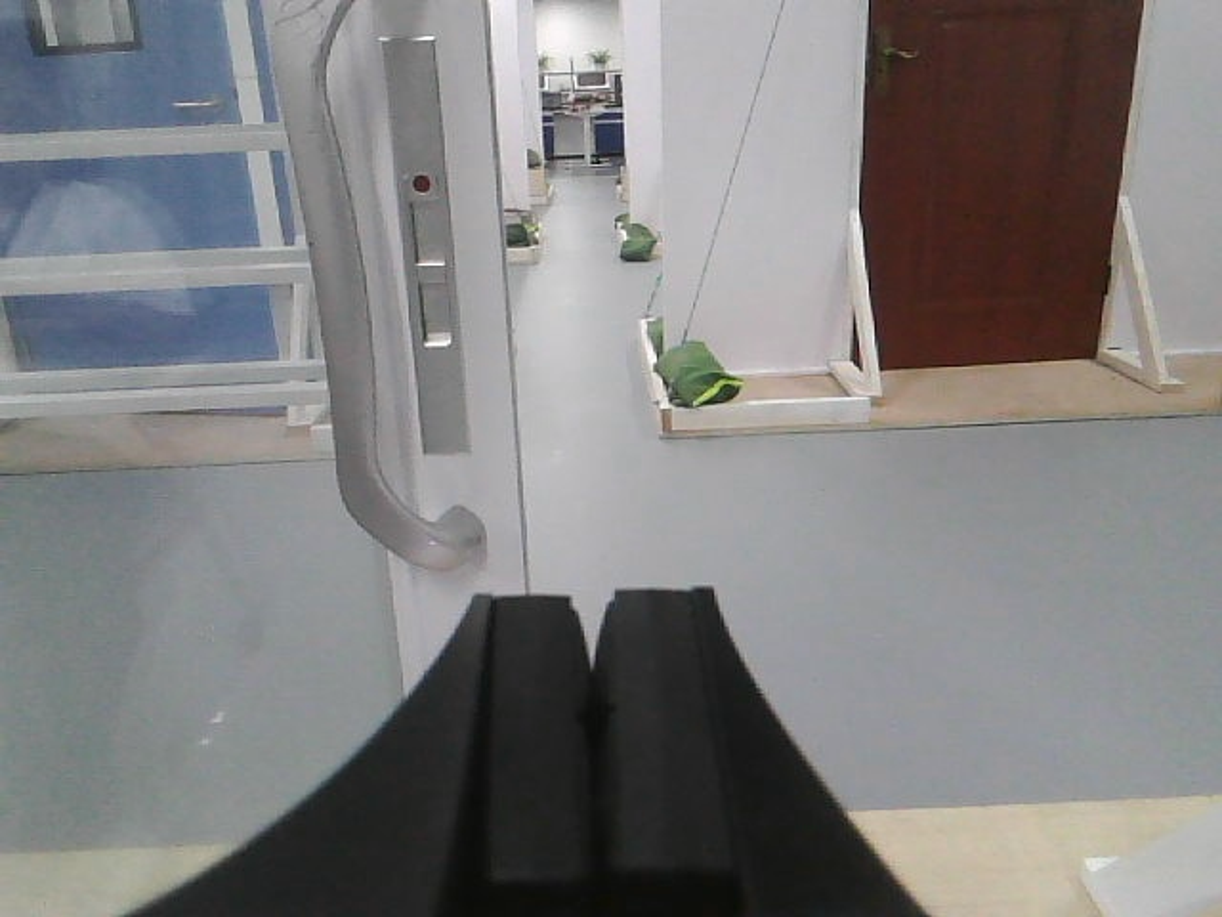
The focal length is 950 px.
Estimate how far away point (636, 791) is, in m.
0.08
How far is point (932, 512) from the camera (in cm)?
220.7
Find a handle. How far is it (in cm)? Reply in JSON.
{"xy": [447, 543], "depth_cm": 50.7}
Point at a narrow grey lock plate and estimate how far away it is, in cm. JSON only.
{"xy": [417, 132], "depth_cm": 47.6}
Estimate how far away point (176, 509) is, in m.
0.56
